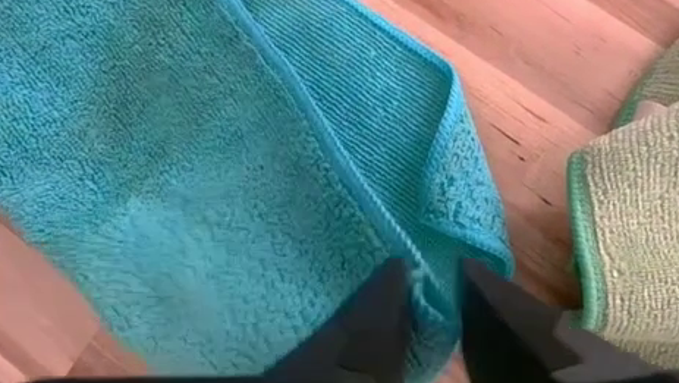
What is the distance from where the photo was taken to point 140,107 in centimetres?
21.5

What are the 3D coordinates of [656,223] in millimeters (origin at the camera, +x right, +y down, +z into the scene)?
(97, 10, 136)

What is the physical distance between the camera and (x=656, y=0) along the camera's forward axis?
7.04 inches

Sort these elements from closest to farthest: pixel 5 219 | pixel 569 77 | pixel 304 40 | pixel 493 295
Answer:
1. pixel 493 295
2. pixel 569 77
3. pixel 304 40
4. pixel 5 219

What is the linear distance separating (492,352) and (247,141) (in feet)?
0.49

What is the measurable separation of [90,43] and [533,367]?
0.746ft

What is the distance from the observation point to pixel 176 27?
0.21m

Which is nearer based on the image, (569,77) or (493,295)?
(493,295)

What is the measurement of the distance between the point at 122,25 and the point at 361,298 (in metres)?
0.19

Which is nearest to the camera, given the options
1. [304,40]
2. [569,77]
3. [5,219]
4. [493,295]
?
[493,295]

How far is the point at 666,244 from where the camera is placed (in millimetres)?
134

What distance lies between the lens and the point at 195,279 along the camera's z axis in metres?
0.20

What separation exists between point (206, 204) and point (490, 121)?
0.404 ft

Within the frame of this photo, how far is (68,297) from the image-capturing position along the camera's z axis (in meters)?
0.22

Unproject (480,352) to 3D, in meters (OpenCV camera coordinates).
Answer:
(0.025, 0.029, 0.083)

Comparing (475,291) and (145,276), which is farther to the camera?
(145,276)

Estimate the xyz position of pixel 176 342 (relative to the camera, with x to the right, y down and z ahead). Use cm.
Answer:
(-6.6, 6.2, 20.1)

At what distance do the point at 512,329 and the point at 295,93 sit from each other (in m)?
0.15

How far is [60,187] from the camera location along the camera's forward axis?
0.22 metres

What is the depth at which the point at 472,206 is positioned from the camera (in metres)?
0.17

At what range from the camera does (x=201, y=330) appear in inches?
7.88

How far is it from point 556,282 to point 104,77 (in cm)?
21.0

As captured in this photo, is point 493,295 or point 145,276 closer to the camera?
point 493,295
